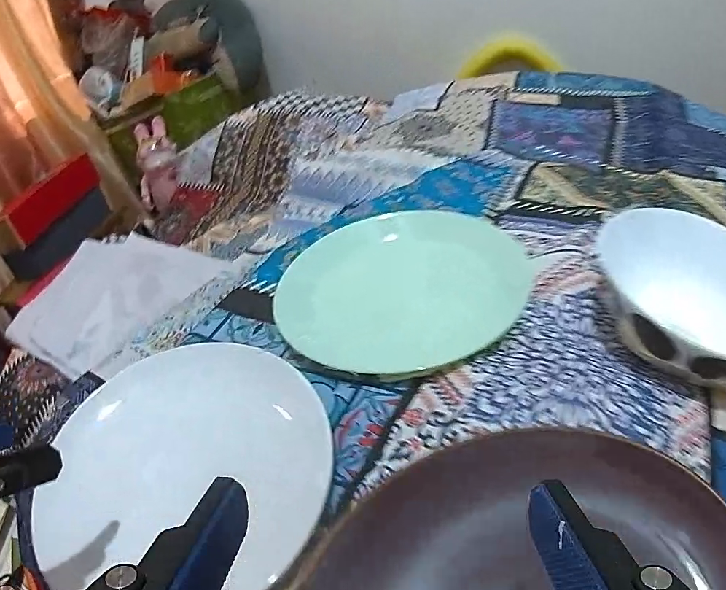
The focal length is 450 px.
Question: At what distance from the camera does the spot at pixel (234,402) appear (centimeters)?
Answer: 25.9

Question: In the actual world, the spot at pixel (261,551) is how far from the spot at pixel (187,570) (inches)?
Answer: 5.1

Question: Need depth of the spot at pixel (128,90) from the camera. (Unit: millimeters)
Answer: 1269

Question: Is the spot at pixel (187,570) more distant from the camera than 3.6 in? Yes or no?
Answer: No.

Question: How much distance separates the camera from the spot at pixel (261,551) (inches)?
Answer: 7.0

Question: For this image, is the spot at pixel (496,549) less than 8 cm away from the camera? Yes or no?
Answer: No.

